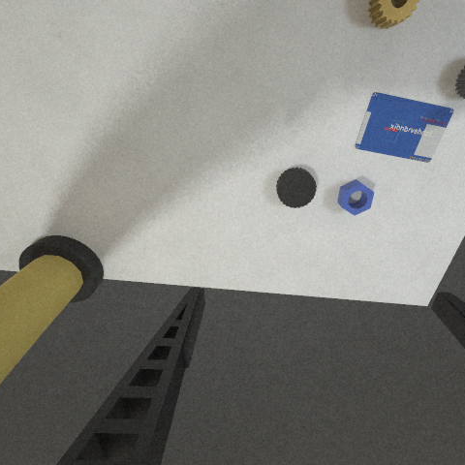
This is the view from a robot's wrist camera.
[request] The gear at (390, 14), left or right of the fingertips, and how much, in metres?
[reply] Something like 0.078 metres right.
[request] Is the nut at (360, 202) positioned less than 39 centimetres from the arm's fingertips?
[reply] yes
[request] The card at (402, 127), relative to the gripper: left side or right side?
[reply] Right!
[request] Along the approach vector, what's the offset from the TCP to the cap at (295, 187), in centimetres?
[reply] 18.3 centimetres along the approach axis.
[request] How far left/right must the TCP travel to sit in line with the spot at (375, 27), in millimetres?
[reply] Around 75 millimetres right.
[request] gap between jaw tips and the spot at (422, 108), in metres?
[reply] Looks like 0.250 metres.
